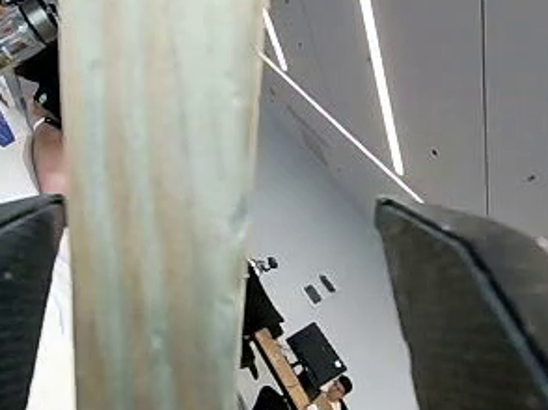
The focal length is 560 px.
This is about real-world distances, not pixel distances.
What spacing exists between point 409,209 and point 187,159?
36 mm

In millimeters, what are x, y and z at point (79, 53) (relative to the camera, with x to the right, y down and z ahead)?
(-28, -22, 77)

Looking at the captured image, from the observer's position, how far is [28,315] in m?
0.084

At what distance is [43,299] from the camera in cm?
9.0

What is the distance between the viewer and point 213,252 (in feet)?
0.280

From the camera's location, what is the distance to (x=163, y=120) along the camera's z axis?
0.079 m

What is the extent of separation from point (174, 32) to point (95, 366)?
53mm

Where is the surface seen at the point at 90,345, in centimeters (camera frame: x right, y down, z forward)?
(-2.9, 2.2, 8.7)

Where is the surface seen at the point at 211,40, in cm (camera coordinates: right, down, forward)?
(-0.9, -2.3, 7.8)

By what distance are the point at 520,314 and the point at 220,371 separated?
46 millimetres

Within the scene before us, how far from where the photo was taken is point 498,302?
0.064 meters

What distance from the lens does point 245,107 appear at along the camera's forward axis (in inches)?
3.25

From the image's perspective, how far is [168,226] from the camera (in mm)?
83

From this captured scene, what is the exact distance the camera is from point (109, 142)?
80 millimetres

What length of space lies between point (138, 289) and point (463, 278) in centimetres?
4.5

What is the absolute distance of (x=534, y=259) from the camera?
7.2 cm
